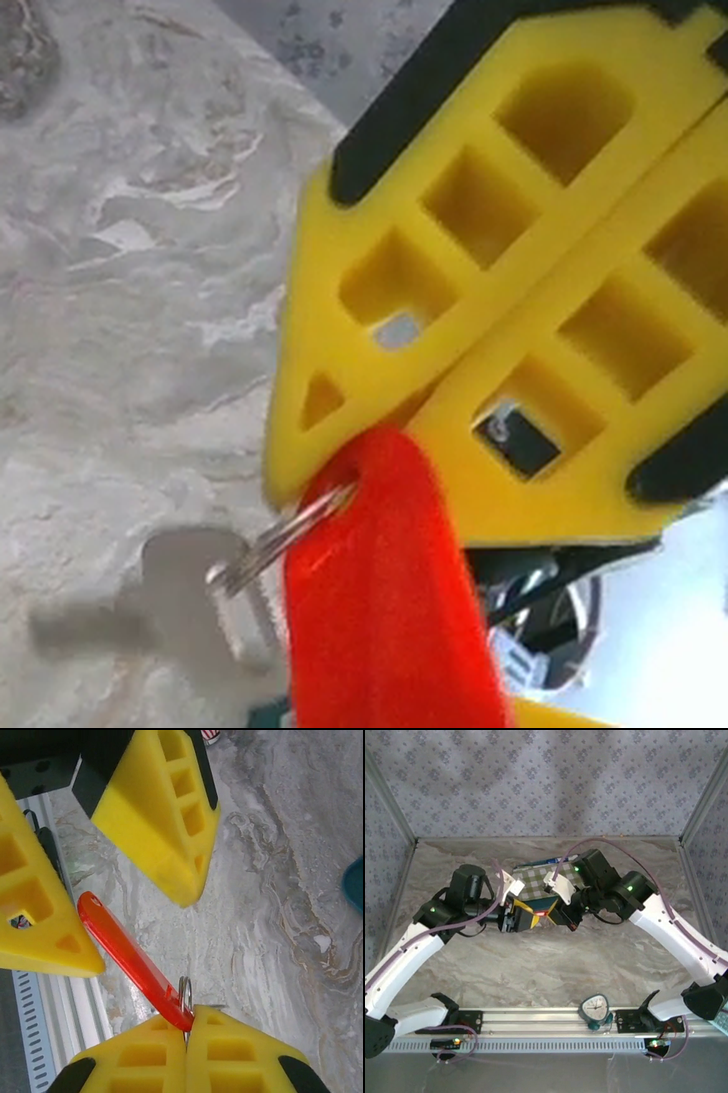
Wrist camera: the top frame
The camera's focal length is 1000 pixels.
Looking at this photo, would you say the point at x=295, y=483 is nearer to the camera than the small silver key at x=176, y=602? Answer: yes
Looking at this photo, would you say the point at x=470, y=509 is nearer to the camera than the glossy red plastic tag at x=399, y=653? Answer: no
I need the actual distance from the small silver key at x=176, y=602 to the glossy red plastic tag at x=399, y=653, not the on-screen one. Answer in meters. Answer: Best guess: 0.370 meters.
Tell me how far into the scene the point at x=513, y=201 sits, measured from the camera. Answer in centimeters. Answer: Roughly 10.3 centimeters from the viewpoint.
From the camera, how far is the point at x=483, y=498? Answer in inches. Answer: About 4.1 inches from the camera.
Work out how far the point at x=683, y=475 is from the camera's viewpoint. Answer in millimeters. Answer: Somewhere near 99 millimeters.
